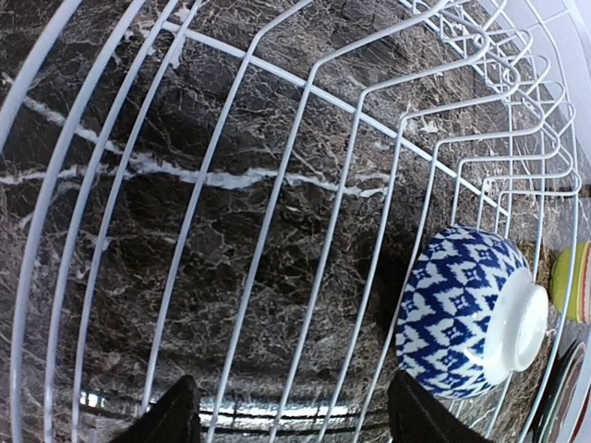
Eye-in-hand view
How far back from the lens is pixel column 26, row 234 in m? About 0.107 m
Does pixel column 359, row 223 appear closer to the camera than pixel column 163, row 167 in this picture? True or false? False
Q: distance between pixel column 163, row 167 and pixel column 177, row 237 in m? About 0.032 m
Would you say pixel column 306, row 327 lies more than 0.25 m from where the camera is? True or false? False
